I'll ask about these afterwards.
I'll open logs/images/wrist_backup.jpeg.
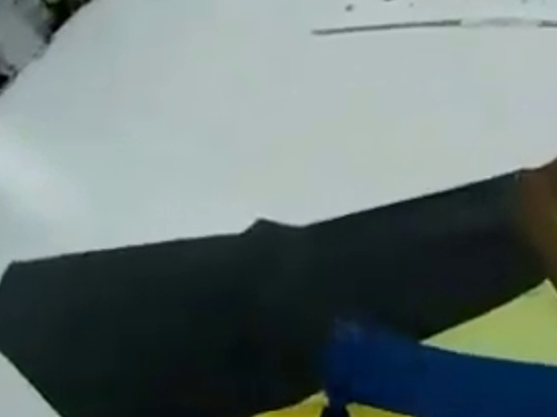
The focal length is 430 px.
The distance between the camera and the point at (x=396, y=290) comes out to 6.3 inches.
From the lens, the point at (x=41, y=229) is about 15.1 inches away.
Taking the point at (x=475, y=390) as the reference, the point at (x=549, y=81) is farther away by 2.3 inches.
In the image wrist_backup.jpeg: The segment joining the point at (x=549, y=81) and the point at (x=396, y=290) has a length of 5.3 inches.
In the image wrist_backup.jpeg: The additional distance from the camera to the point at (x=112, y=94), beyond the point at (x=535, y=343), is 15.1 inches.
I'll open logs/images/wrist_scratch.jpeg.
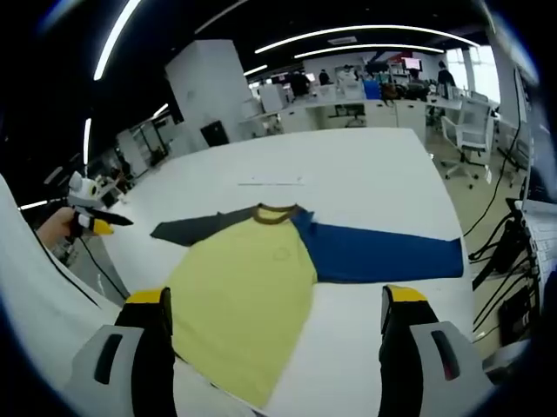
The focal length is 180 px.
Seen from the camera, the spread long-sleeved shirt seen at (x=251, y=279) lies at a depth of 13.5 inches.
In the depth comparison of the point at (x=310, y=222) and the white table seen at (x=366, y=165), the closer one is the point at (x=310, y=222).
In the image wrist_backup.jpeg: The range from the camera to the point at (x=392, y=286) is 6.4 inches.
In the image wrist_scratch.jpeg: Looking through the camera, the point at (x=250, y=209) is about 21.3 inches away.
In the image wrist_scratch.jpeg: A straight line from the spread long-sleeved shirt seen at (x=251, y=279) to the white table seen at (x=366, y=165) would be 19.9 inches long.
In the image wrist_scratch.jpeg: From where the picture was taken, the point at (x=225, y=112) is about 110.2 inches away.
